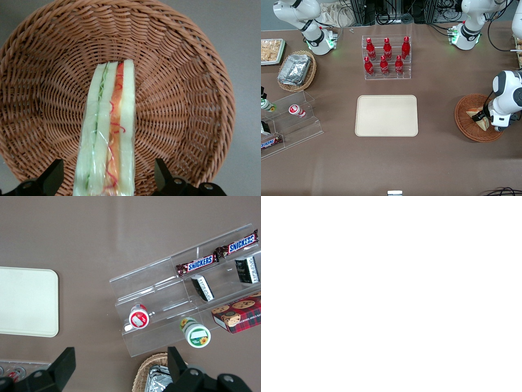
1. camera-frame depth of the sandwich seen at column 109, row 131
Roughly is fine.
In this image, the depth of the sandwich seen at column 109, row 131 is roughly 0.14 meters.
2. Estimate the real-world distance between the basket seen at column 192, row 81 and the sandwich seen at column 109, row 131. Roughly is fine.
Between the basket seen at column 192, row 81 and the sandwich seen at column 109, row 131, the distance is 0.12 meters.
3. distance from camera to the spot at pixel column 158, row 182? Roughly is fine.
The distance from the camera to the spot at pixel column 158, row 182 is 0.13 meters.
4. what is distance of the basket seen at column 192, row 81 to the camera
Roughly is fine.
The z-distance from the camera to the basket seen at column 192, row 81 is 0.20 meters.
